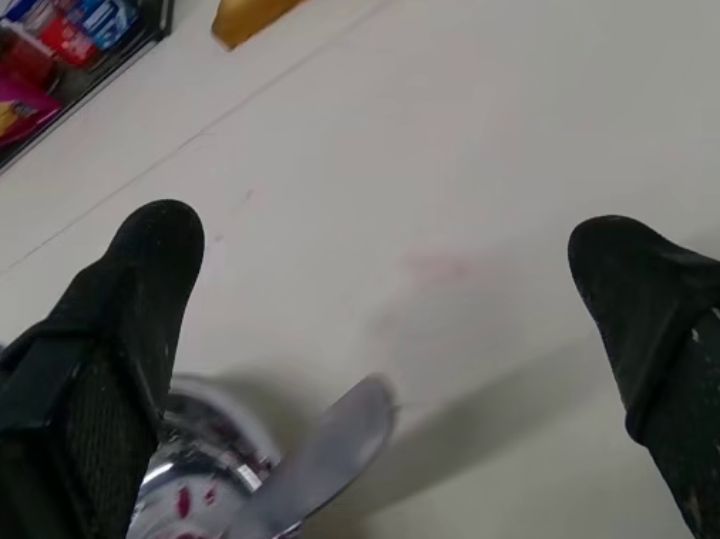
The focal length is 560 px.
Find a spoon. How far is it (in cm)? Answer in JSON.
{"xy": [300, 495], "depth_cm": 12.7}
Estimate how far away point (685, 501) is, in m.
0.072
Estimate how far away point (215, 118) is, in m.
0.317
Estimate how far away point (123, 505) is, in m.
0.071
